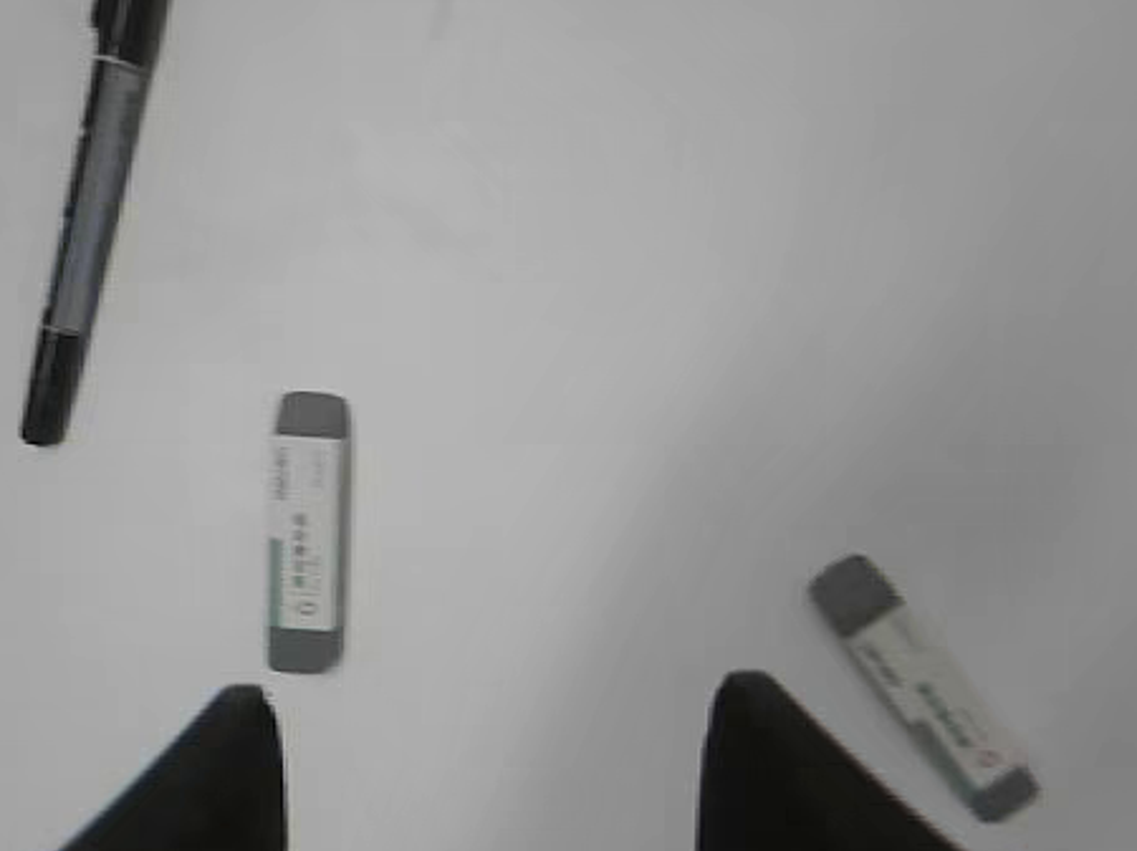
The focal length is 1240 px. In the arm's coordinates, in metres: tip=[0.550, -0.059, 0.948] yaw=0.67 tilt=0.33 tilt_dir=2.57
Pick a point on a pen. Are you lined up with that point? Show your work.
Pen: at (135, 3)
Going straight down, the gripper lands at: (562, 548)
Offset right in the picture ≈ -0.095 m
Offset up in the picture ≈ 0.121 m
Picture right, in the arm's axes = (cos(yaw), sin(yaw)) = (cos(0.67), sin(0.67)) = (0.784, 0.621)
Picture up, in the arm's axes = (-sin(yaw), cos(yaw)) = (-0.621, 0.784)
Move = offset right × picture right + offset up × picture up = -0.095 × (0.784, 0.621) + 0.121 × (-0.621, 0.784) = (-0.150, 0.036) m
New position = tip + move = (0.550, -0.059) + (-0.150, 0.036) = (0.400, -0.023) m
Distance to move = √((-0.150)² + 0.036²) = 0.154 m
Lined up (within 0.02 m)? 0.154 ≥ 0.02, so no
